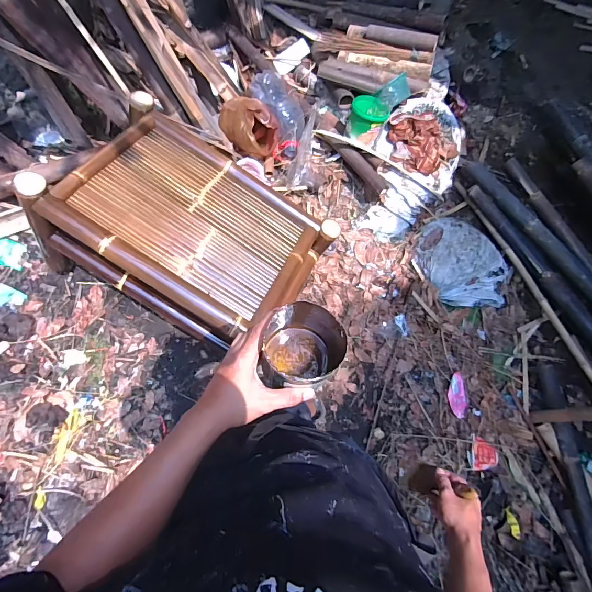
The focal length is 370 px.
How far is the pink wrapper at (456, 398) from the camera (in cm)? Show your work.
Endpoints: (453, 373), (461, 419)
Physical span ~ 21.1 cm
Span in pixels = sqrt((461 - 453)**2 + (419 - 373)**2) = 47 px
Depth = focal length * physical span / span in pixels = 370 * 21.1 / 47 = 166.1 cm
